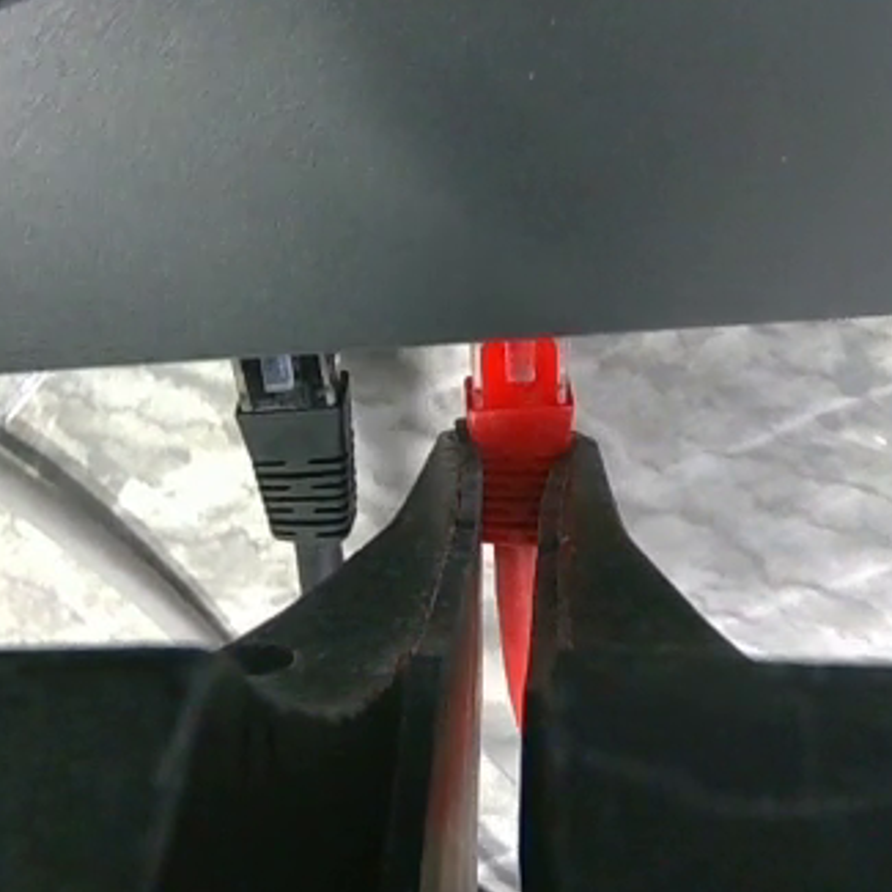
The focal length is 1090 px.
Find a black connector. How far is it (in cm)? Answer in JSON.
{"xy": [297, 426], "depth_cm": 14.3}
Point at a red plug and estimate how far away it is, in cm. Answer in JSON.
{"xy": [517, 388], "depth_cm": 14.0}
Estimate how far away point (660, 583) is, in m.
0.093
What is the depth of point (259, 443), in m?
0.144
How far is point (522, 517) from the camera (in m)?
0.110
